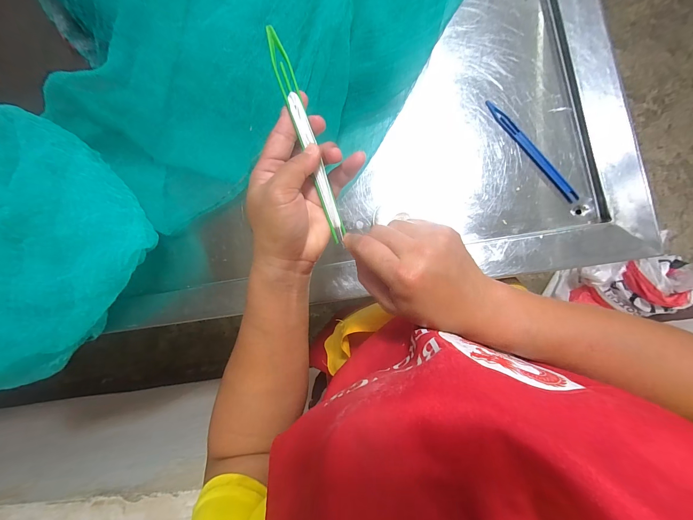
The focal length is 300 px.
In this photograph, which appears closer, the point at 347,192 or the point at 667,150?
the point at 347,192

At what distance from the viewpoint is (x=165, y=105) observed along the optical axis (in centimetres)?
46.0

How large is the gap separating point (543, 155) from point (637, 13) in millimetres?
1419

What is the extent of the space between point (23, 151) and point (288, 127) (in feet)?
1.309

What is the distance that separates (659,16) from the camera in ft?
3.806

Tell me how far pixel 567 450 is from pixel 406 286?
0.381 ft

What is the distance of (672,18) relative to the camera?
1.145 metres

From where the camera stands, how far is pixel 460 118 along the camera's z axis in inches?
17.25

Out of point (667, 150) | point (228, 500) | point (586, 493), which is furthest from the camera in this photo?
point (667, 150)

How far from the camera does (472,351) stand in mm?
193

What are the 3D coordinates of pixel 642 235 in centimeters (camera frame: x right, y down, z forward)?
(37.6, -3.2, 37.8)

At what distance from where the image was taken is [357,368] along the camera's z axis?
0.963ft

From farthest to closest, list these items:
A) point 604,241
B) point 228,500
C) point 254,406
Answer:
point 604,241
point 254,406
point 228,500

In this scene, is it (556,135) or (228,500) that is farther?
(556,135)

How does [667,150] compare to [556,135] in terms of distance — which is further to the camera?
[667,150]

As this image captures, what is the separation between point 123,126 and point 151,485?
617 millimetres

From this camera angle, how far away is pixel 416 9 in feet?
1.233

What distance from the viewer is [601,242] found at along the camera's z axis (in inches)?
15.00

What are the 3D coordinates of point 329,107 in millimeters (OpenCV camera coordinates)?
(-24, -214, 416)

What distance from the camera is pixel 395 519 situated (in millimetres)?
141

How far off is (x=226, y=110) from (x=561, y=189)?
49.4 centimetres

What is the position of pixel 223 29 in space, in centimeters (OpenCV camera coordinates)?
(-17.7, -33.4, 42.9)

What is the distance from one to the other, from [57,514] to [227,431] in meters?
0.533
